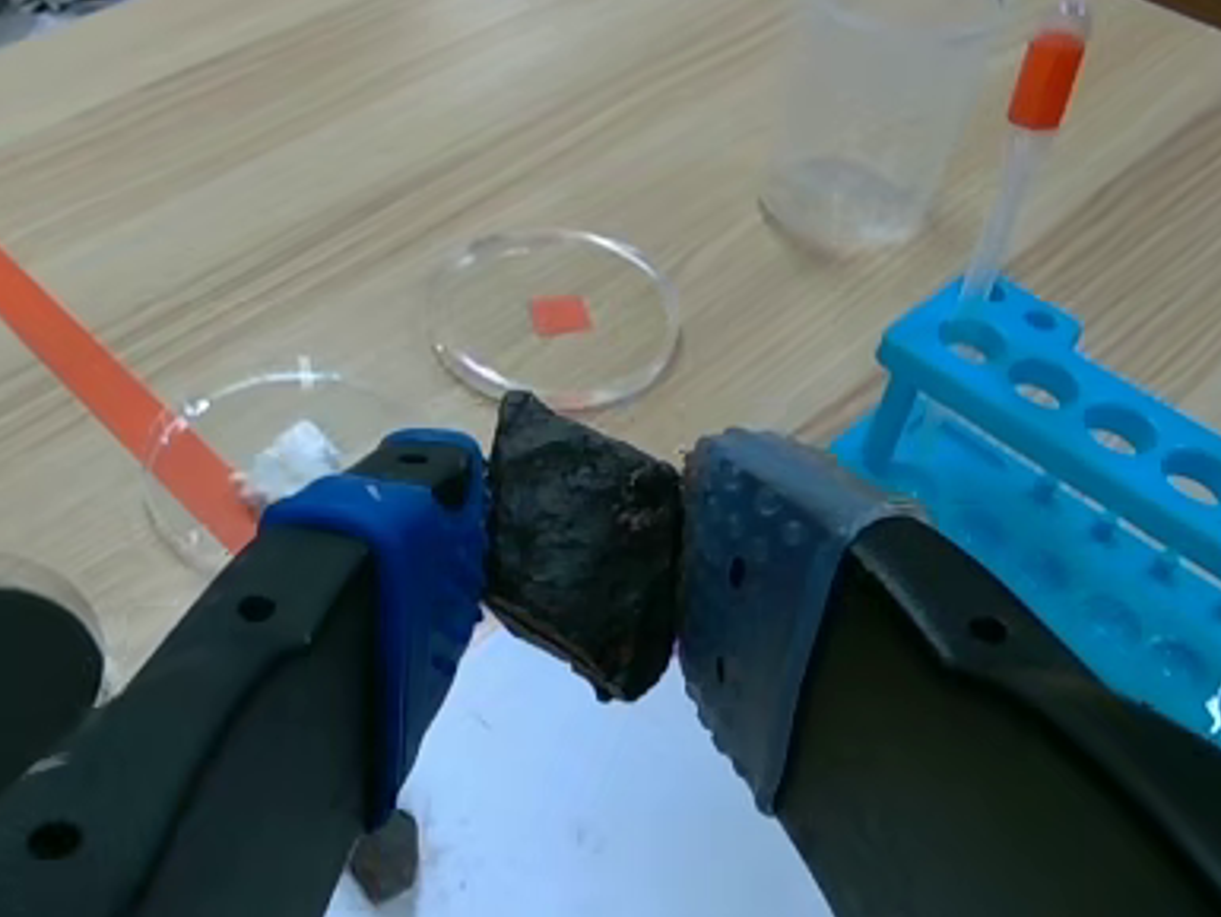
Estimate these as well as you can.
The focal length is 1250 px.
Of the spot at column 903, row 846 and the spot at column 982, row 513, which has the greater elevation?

the spot at column 903, row 846

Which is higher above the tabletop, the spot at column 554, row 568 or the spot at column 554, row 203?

the spot at column 554, row 568

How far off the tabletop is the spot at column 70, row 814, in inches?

8.8 in

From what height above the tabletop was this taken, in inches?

11.7 in

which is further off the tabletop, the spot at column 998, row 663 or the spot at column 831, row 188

the spot at column 998, row 663

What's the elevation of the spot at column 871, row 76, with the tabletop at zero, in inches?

2.7 in

